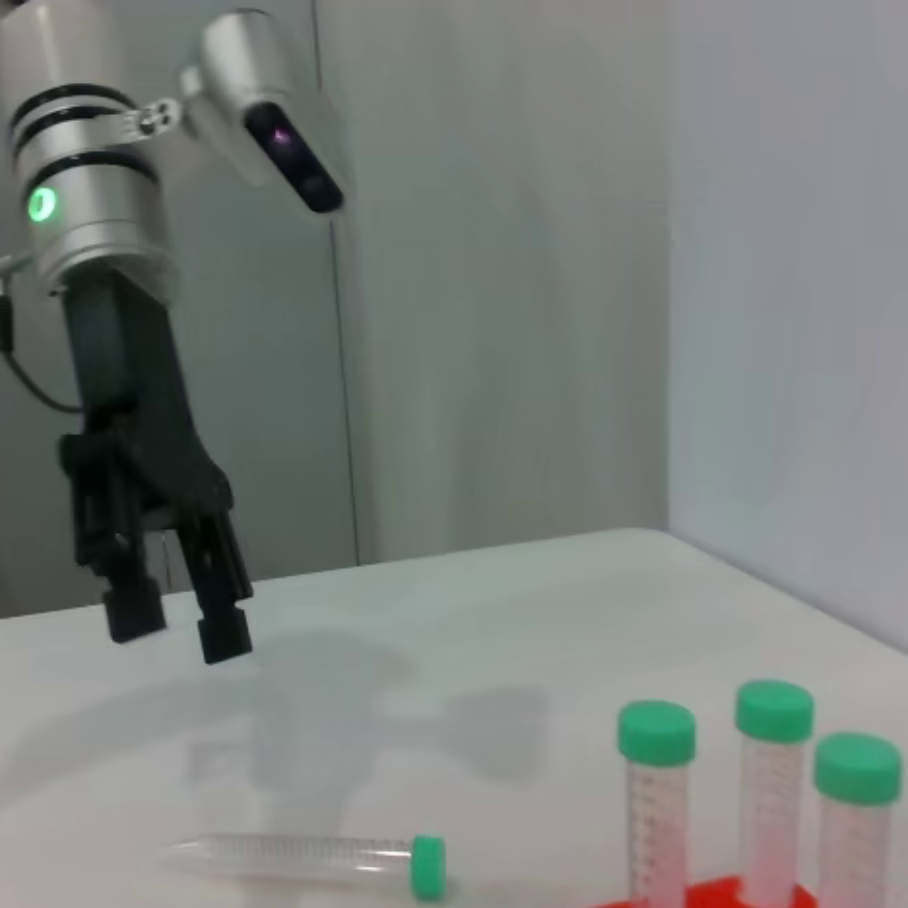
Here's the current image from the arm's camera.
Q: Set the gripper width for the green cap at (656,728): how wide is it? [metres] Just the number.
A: 0.022
